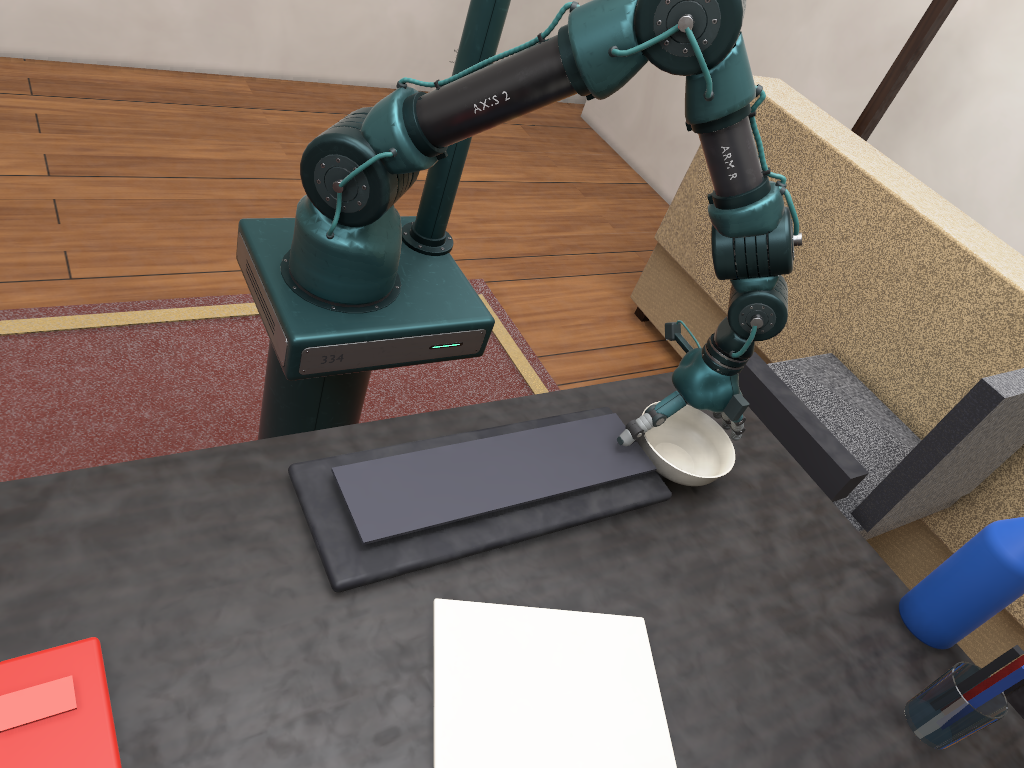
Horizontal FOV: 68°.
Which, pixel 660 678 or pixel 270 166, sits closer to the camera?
pixel 660 678

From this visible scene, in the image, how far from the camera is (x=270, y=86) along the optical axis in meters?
3.243

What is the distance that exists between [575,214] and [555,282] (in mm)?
563

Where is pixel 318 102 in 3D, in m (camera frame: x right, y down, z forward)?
(-0.831, -1.209, 3.269)

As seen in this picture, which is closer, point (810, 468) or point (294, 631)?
point (294, 631)

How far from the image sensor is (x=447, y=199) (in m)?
1.195

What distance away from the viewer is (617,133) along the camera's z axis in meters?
3.822

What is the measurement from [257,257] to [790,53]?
2.579 m

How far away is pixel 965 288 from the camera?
1.749 meters

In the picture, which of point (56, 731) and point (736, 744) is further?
point (736, 744)

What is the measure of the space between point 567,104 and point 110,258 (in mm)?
2675

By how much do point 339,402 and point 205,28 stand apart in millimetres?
2492

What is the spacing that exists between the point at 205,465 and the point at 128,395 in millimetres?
1101

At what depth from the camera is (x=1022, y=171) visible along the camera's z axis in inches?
91.46

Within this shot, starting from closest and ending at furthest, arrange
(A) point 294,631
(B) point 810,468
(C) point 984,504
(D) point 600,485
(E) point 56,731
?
(E) point 56,731 < (A) point 294,631 < (D) point 600,485 < (B) point 810,468 < (C) point 984,504

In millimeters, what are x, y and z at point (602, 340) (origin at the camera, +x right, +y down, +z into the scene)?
(312, -150, 2628)

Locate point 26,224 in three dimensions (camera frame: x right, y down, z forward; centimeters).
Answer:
(-139.5, -45.8, 218.8)

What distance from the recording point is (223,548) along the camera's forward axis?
0.830m

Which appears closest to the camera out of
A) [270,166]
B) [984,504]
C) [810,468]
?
[810,468]

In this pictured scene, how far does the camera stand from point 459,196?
304.9cm

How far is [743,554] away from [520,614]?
0.363m

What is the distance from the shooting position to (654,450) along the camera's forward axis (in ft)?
3.517

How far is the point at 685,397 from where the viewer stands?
104.2cm
